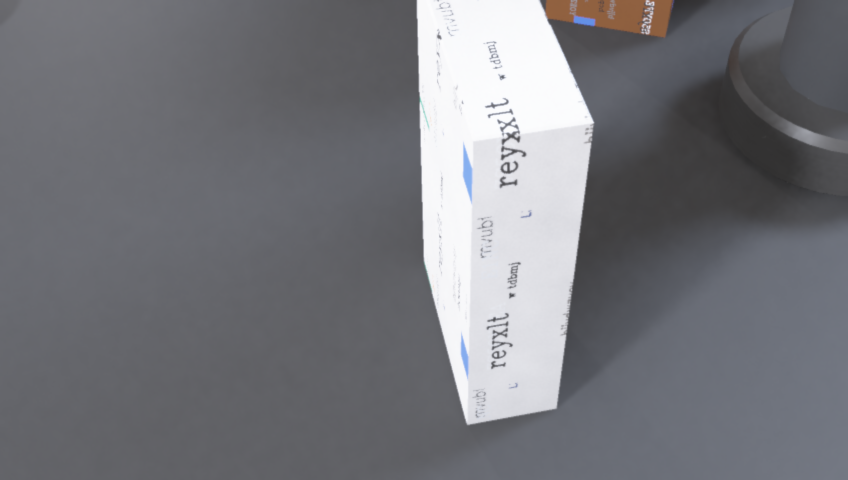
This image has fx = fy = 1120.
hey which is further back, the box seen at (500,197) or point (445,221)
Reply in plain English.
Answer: Point (445,221) is further away.
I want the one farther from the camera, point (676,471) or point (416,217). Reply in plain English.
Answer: Looks like point (416,217).
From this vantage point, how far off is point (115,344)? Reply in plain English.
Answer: Looks like 48.2 centimetres.
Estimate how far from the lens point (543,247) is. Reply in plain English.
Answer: Point (543,247) sits about 37.6 centimetres away.
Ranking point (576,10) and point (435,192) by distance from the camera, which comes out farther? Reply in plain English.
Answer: Point (576,10) is more distant.
